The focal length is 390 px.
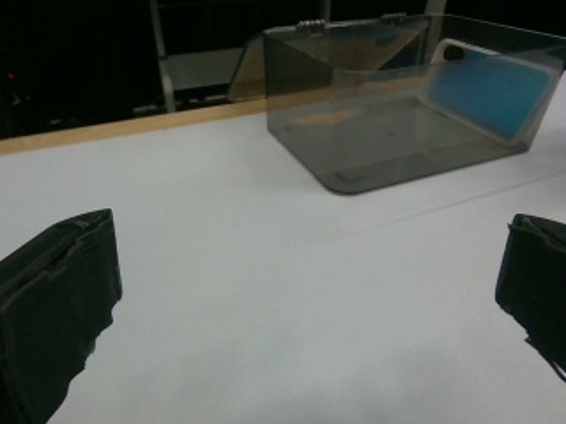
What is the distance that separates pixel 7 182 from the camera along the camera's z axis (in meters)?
0.330

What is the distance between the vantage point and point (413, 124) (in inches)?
11.64

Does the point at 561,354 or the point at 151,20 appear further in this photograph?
the point at 151,20

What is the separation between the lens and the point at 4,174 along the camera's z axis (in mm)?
342

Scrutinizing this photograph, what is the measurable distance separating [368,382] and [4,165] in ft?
1.222

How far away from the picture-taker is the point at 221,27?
169.8 centimetres

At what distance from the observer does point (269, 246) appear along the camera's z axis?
0.861 ft

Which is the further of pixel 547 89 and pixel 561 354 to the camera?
pixel 547 89

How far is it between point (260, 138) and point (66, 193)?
190 mm

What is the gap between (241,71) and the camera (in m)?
0.450

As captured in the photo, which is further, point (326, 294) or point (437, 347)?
point (326, 294)

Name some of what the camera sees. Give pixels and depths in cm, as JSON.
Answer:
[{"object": "box", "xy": [413, 115], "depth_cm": 29.1}]

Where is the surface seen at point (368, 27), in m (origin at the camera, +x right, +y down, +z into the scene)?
(0.093, -0.202, 0.420)

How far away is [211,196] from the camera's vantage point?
0.312 meters

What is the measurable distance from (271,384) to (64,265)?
0.140 meters

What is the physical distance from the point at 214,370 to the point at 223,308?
0.039 meters

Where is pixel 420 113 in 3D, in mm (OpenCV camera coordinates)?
(103, -74, 293)

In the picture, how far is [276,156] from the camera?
0.369 metres
